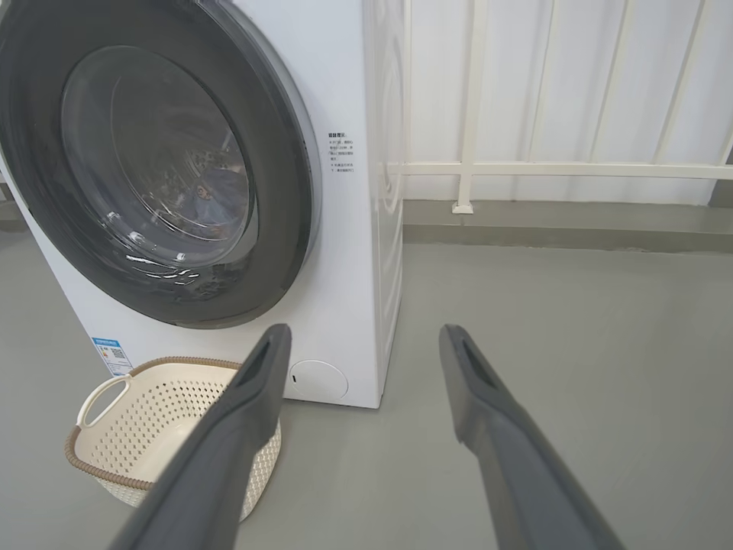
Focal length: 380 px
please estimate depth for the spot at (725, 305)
86.0 cm.

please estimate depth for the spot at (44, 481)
56.6 cm.

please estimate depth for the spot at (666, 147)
106.4 cm.

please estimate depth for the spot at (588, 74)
103.6 cm.

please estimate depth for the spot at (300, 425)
64.3 cm.

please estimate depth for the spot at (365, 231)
46.8 cm.

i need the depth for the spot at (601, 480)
Estimated at 53.8 cm.

